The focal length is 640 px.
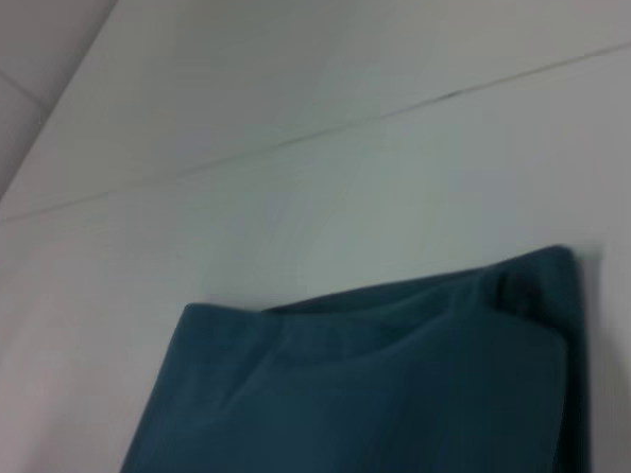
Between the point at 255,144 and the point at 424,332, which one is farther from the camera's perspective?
the point at 255,144

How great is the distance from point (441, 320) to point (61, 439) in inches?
12.53

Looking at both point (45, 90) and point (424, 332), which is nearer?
point (424, 332)

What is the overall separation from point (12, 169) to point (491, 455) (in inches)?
35.02

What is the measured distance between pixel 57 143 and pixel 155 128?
0.253m

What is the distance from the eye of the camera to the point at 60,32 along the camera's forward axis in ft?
3.353

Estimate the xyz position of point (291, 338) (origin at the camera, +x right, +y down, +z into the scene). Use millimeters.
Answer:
(-14, 60, 376)

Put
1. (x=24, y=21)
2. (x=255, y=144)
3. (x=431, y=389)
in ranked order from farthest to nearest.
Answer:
1. (x=24, y=21)
2. (x=255, y=144)
3. (x=431, y=389)

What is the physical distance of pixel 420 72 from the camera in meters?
0.456

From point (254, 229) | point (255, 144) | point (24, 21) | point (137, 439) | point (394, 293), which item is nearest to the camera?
point (394, 293)

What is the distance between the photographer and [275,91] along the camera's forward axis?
22.55 inches

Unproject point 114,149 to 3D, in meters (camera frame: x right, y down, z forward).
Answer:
(-0.228, -0.099, 0.736)

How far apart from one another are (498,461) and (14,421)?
435 millimetres

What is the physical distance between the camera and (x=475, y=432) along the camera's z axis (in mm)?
260

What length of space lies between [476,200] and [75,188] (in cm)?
53.0

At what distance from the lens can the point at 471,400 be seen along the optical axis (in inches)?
10.58

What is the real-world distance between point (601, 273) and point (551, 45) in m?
0.168

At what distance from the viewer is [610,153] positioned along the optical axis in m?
0.320

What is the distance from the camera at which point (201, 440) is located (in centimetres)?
36.9

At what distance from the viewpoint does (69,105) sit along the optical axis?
0.937m

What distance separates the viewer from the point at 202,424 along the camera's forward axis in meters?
0.378

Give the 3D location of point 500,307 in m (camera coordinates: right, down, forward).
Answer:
(0.086, 0.033, 0.300)

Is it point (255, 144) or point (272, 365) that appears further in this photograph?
point (255, 144)
